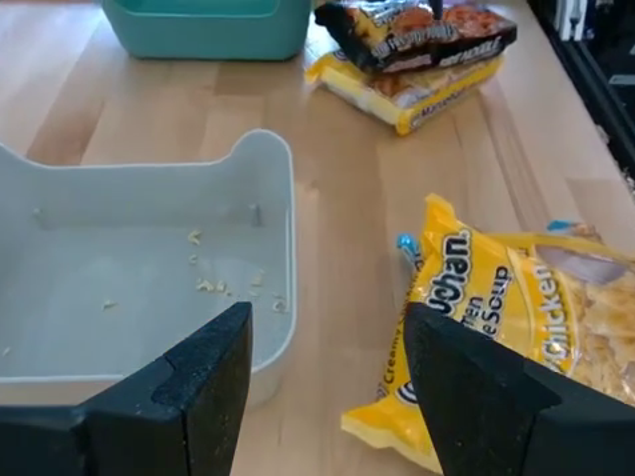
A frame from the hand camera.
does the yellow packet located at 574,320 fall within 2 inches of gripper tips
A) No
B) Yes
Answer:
A)
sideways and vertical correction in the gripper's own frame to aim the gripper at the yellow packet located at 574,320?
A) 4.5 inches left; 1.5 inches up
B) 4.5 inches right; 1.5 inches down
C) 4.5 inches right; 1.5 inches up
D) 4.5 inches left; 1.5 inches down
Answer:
B)
